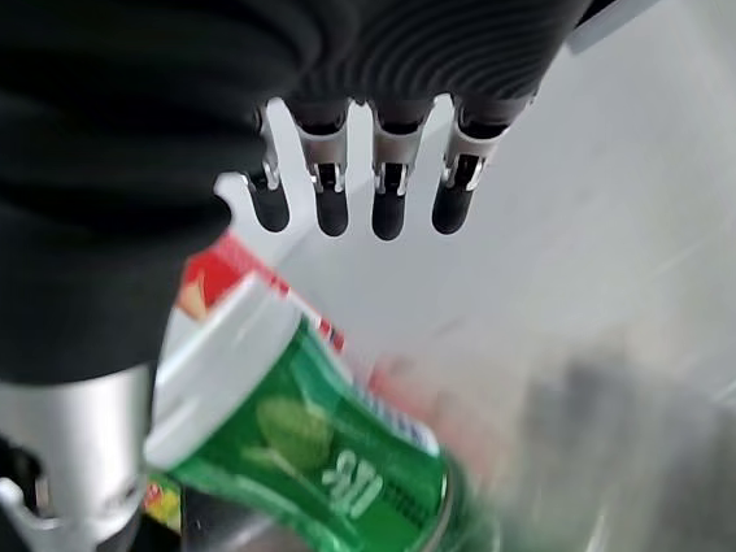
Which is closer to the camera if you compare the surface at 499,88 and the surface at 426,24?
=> the surface at 426,24
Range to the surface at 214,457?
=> roughly 164 mm
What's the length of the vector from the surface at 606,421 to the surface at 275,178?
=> roughly 268 mm
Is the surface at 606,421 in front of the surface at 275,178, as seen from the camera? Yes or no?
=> no
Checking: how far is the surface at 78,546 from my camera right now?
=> roughly 92 mm
